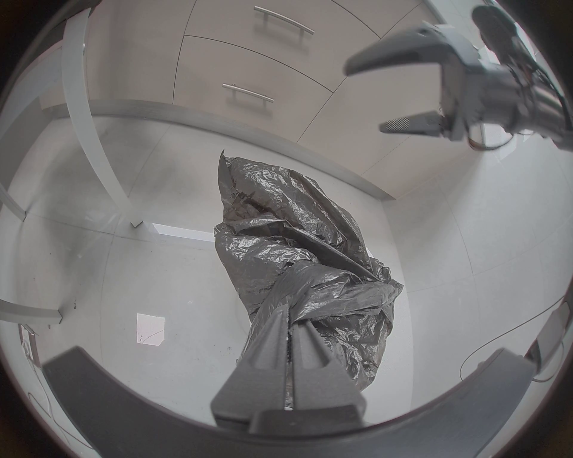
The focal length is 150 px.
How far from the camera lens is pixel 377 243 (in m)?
0.745

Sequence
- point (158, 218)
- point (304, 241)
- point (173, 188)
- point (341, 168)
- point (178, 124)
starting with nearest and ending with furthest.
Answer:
point (304, 241), point (158, 218), point (173, 188), point (178, 124), point (341, 168)

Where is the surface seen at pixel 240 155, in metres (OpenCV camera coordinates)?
(-0.170, -0.277, 0.532)

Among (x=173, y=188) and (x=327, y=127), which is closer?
(x=173, y=188)

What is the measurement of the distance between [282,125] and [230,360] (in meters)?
0.688

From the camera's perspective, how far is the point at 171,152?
1.300 feet

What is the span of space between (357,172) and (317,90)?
1.426ft

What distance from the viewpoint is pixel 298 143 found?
54.1cm

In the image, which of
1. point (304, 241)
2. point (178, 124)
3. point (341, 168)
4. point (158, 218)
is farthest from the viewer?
point (341, 168)

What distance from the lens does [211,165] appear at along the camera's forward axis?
0.454 m

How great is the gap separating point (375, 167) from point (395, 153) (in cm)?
11.7

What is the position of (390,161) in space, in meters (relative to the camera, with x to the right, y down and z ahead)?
(0.487, -0.318, 0.603)

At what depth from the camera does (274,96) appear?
14.64 inches

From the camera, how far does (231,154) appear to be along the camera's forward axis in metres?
0.512

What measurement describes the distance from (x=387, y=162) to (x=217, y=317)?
87.0 centimetres

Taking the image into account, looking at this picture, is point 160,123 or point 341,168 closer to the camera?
point 160,123

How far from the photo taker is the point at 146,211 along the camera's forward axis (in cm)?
30.8

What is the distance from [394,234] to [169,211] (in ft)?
3.748

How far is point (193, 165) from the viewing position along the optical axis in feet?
1.383

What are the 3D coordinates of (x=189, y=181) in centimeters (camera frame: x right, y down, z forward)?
(-28.3, -13.9, 39.7)

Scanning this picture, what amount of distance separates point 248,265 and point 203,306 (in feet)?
0.860

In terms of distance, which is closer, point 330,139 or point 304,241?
point 304,241

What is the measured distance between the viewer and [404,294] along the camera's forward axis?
723mm
